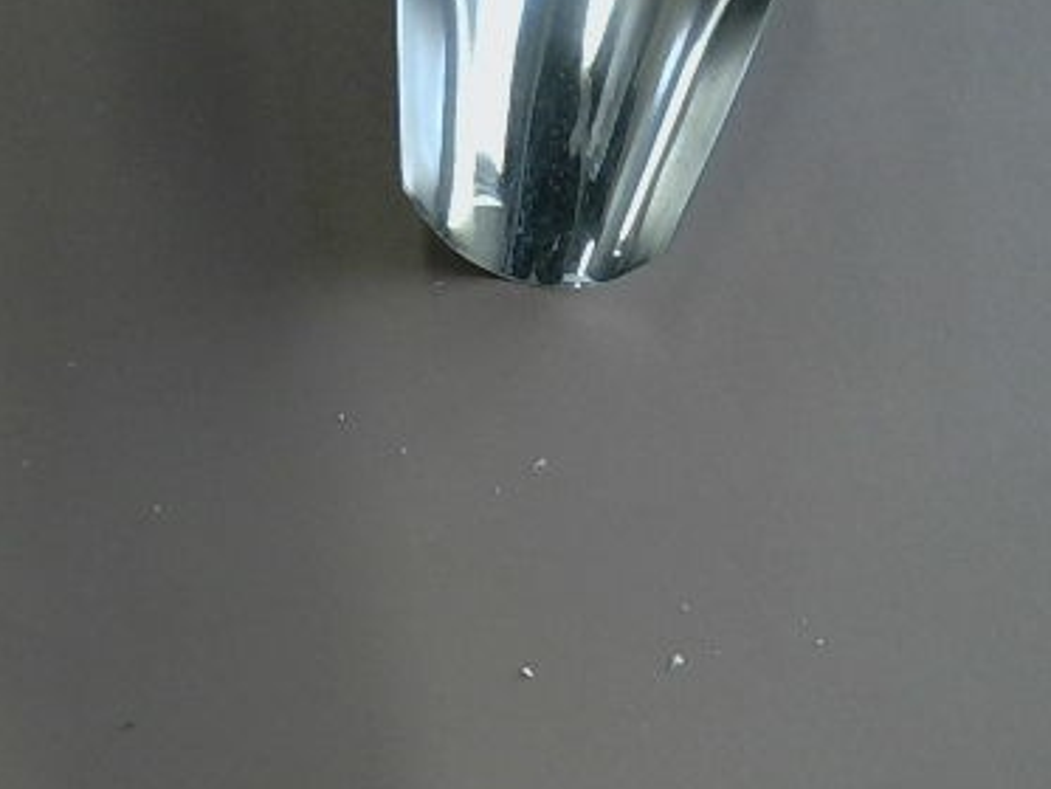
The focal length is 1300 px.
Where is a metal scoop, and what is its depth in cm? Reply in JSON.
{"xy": [536, 145], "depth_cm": 31.9}
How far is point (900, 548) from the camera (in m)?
0.340
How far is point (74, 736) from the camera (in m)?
0.343
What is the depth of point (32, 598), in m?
0.342
